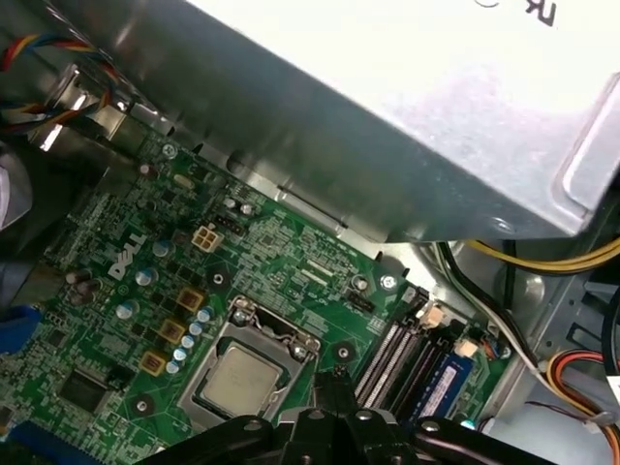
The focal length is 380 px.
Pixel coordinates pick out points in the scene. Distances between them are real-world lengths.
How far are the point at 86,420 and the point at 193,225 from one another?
11.4 centimetres

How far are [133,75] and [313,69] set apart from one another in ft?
0.371

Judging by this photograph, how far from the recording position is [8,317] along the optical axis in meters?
0.178

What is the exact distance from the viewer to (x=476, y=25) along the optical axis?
61 mm

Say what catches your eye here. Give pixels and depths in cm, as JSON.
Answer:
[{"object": "stick", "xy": [441, 379], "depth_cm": 18.6}, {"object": "metal power supply box", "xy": [387, 116], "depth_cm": 6.1}]

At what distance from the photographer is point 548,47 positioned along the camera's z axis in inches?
2.43

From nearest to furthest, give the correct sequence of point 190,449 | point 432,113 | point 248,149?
1. point 432,113
2. point 190,449
3. point 248,149

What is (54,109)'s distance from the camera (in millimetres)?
154

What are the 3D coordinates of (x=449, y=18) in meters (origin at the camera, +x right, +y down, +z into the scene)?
(0.022, -0.035, 0.061)

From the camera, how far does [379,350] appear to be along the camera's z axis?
20.0 centimetres

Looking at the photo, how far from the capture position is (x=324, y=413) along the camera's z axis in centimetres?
10.9

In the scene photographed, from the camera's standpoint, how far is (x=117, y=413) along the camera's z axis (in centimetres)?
19.4

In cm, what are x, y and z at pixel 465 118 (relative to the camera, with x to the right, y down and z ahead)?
(2.5, -1.9, 6.1)

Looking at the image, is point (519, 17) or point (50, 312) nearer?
point (519, 17)

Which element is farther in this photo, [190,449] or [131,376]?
[131,376]

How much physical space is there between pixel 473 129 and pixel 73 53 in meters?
0.155

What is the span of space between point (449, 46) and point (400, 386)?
0.577 feet

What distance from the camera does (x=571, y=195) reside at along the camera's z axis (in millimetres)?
61
